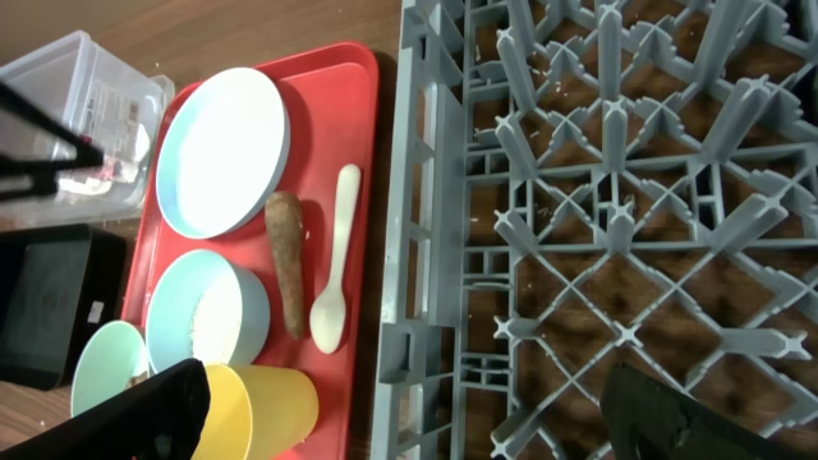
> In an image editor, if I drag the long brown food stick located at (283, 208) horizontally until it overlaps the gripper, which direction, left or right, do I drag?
Right.
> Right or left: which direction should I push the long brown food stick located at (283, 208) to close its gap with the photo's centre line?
Right.
